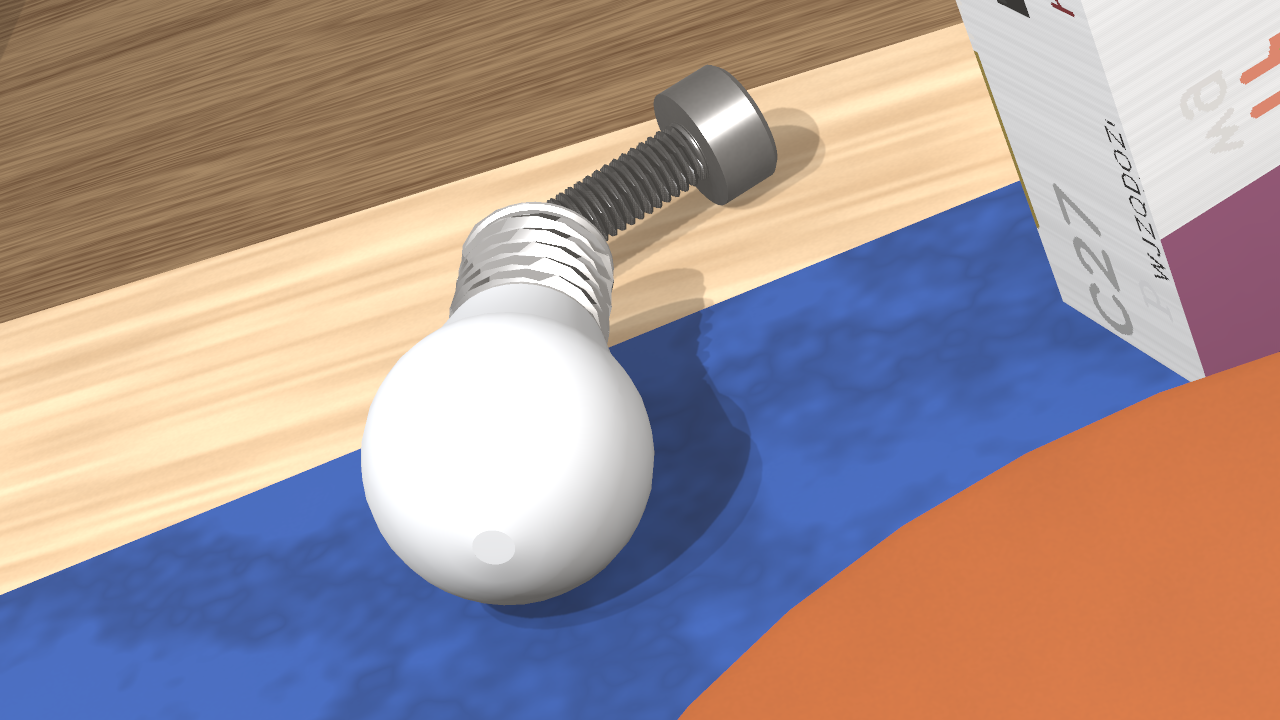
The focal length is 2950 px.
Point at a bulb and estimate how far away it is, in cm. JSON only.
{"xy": [513, 421], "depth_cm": 42.0}
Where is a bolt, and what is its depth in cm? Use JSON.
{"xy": [686, 153], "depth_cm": 51.7}
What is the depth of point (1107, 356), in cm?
44.4
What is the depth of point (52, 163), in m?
2.23
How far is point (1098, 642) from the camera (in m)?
0.37
